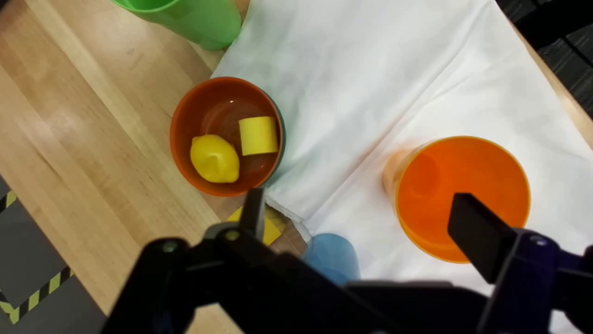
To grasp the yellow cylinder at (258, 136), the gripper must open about 3.7 cm.
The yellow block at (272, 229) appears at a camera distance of 35.5 cm.
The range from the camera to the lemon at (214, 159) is 34.4 cm.
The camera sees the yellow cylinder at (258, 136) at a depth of 33.9 cm.
